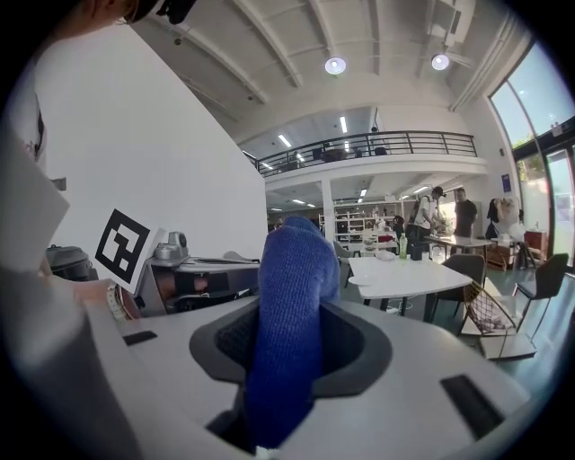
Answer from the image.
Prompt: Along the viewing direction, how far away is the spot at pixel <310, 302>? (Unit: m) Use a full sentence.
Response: In camera coordinates, the spot at pixel <310, 302> has a depth of 0.09 m.

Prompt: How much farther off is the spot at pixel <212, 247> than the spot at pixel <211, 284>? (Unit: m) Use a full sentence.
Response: Relative to the spot at pixel <211, 284>, the spot at pixel <212, 247> is further back by 1.37 m.

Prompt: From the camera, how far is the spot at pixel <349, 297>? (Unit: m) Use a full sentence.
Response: Relative to the camera, the spot at pixel <349, 297> sits at a depth of 1.79 m.

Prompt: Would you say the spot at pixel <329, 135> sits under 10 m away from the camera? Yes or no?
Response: Yes

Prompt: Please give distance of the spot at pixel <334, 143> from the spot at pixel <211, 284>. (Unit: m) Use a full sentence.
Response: The vector from the spot at pixel <334, 143> to the spot at pixel <211, 284> has a length of 5.10 m.

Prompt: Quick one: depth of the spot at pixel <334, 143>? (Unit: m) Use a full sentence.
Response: The camera is separated from the spot at pixel <334, 143> by 3.96 m.

